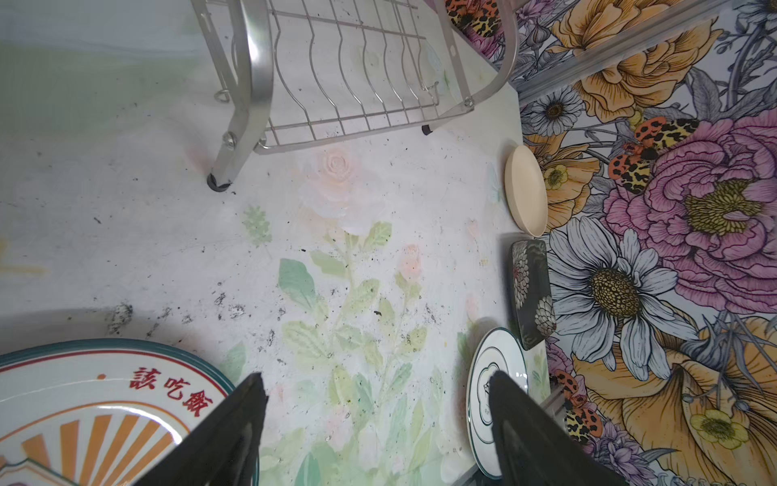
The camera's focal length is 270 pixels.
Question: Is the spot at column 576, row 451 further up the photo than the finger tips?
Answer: no

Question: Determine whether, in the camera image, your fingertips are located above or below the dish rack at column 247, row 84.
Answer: below

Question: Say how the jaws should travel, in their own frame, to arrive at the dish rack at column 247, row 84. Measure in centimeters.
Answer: 5.7cm left, 8.9cm up, 7.7cm forward

